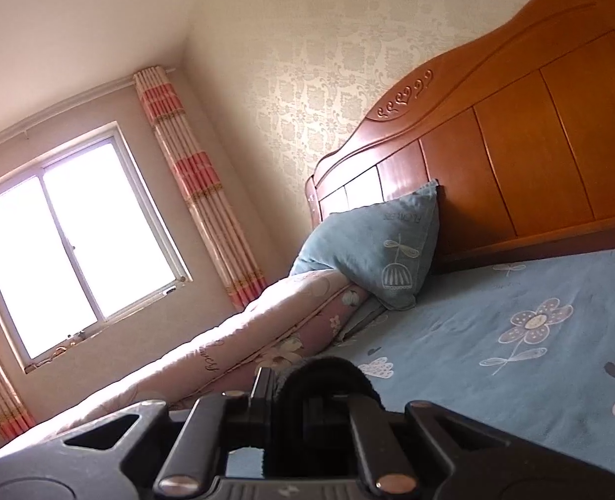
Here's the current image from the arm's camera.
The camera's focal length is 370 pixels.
Which one is closer up, the surface at x=520, y=263 or the surface at x=4, y=248? Tell me briefly. Answer: The nearer one is the surface at x=520, y=263.
Say the depth of the surface at x=104, y=163. In feet, please. Tell me briefly. Answer: I'd say 7.8 feet.
Report the depth value at the surface at x=98, y=152. In feet, please. Tell me briefly. Answer: Roughly 7.8 feet.
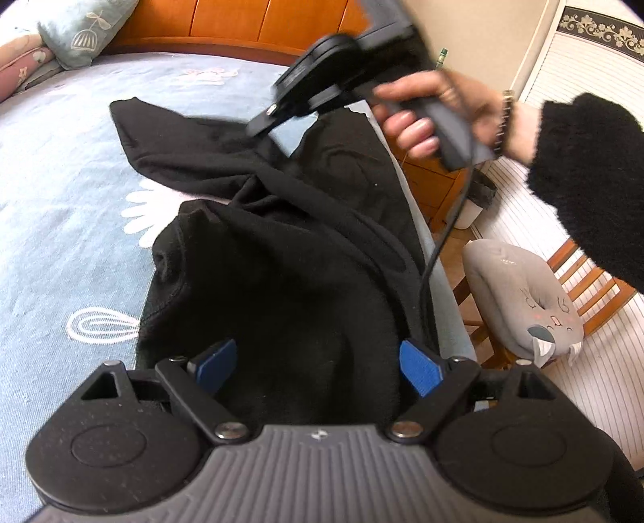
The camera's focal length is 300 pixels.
Which one is closer up, the surface at x=136, y=304 or the surface at x=89, y=206? Tell me briefly. Answer: The nearer one is the surface at x=136, y=304.
Say the depth of the surface at x=130, y=154. In feet, please. Tell me briefly. Answer: I'd say 0.9 feet.
Report the depth value at the surface at x=386, y=383. In feet, please. Tell me briefly. Answer: Roughly 0.6 feet.
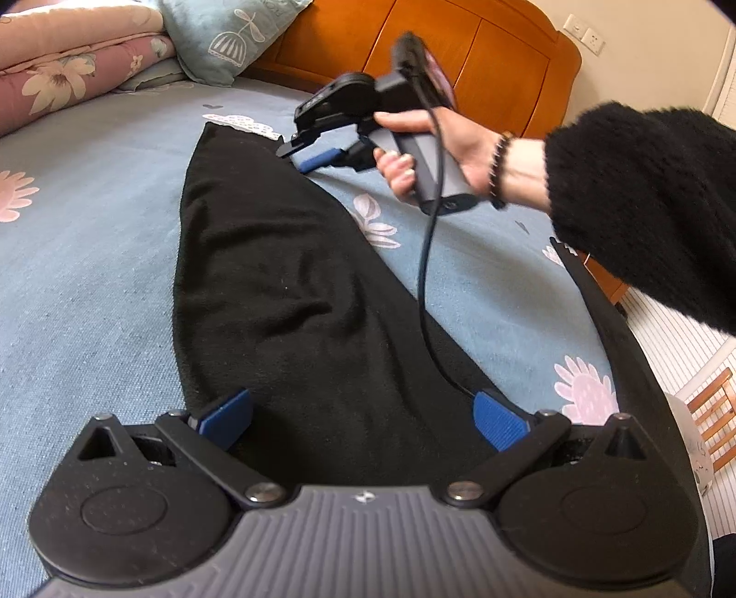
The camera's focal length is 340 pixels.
Which one is closer up, the surface at x=380, y=379 or the surface at x=294, y=516? Tell me briefly. Answer: The nearer one is the surface at x=294, y=516.
Say the depth of the surface at x=226, y=366. In feet, please. Tell me briefly. Answer: I'd say 0.5 feet.
Report the depth value at the surface at x=238, y=283. In feet, please. Tell me briefly. Answer: Roughly 0.6 feet.
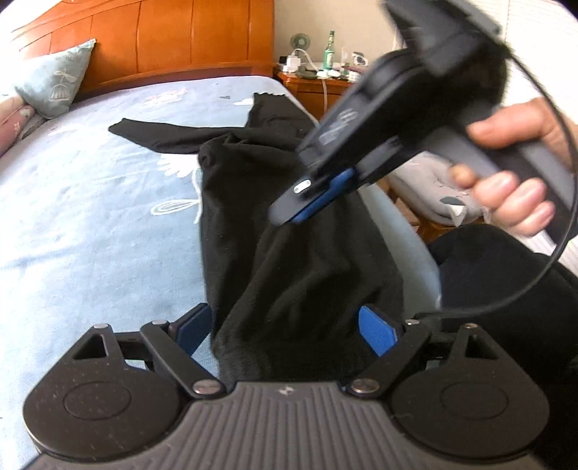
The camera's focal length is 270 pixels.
Which one is closer up, the surface at x=165, y=152 or the surface at x=359, y=58? Tell me briefly. Answer: The nearer one is the surface at x=165, y=152.
Say the depth of the surface at x=445, y=259. In feet, please. Tell me briefly. Answer: I'd say 0.8 feet.
Report the depth value at the surface at x=103, y=66. In feet, please. Tell me briefly. Answer: Roughly 2.6 feet.
